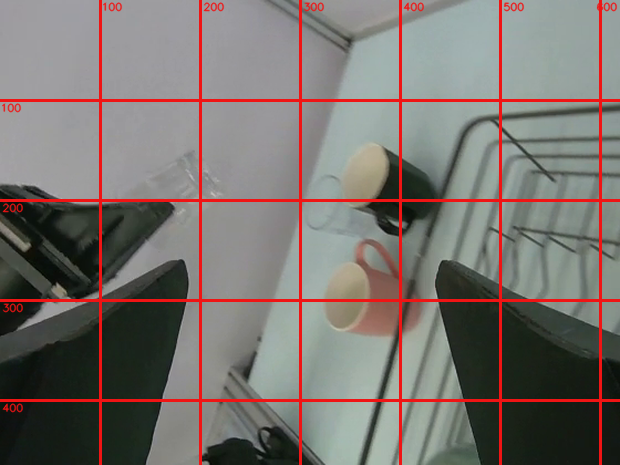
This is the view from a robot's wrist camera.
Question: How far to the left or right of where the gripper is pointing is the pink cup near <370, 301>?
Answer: Right by 0.063 m

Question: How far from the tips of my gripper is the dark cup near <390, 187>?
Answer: 0.373 m

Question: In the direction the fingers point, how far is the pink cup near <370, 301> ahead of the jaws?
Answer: 0.151 m

